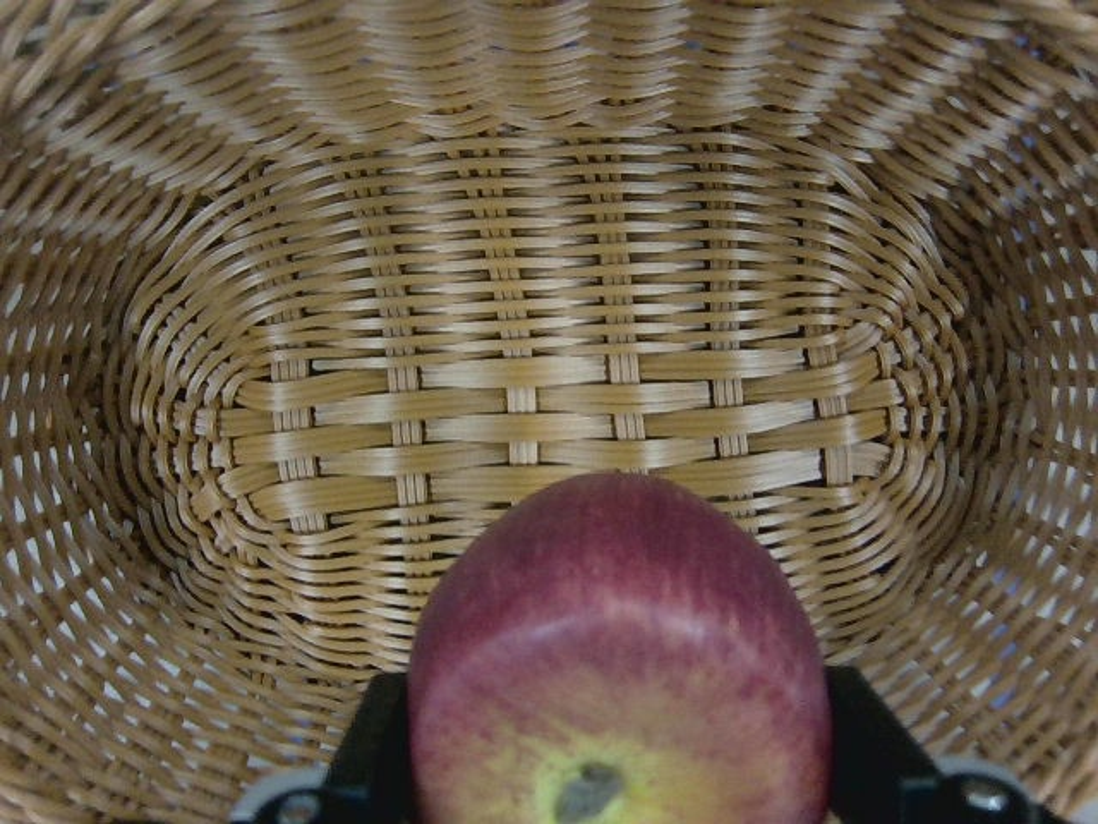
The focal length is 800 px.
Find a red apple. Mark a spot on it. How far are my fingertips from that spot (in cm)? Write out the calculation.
Where the fingertips would meet: at (611, 699), depth ≈ 16.0 cm
Red apple: at (615, 668), depth ≈ 11.5 cm
Ahead = object depth - fingertip depth = 11.5 - 16.0 = -4.5 cm
Right of the fingertips ≈ -0.3 cm
Down from the fingertips ≈ -2.1 cm
Total distance = √(ahead² + right² + down²) = √((-4.5)² + (-0.3)² + (-2.1)²) = 5.0 cm
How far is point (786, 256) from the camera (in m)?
0.234
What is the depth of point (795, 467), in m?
0.244
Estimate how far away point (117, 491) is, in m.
0.238
